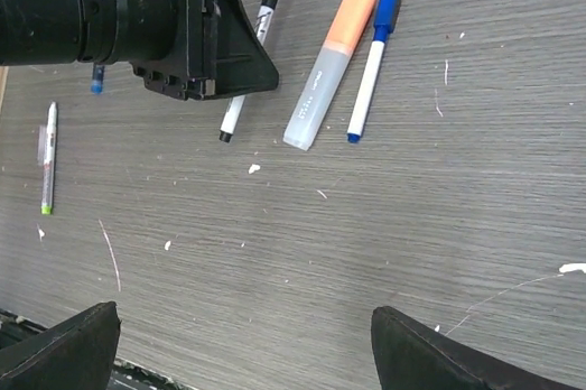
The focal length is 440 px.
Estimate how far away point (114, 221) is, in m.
0.437
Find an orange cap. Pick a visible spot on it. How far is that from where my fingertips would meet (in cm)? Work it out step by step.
Where the fingertips would meet: at (243, 314), depth ≈ 14.9 cm
Orange cap: at (353, 15), depth ≈ 30.7 cm
Ahead = object depth − fingertip depth = 30.7 − 14.9 = 15.8 cm
Right of the fingertips ≈ 7.5 cm
Down from the fingertips ≈ -19.1 cm
Total distance = √(ahead² + right² + down²) = √(15.8² + 7.5² + (-19.1)²) = 25.9 cm
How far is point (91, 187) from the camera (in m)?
0.459
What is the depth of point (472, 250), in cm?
27.4
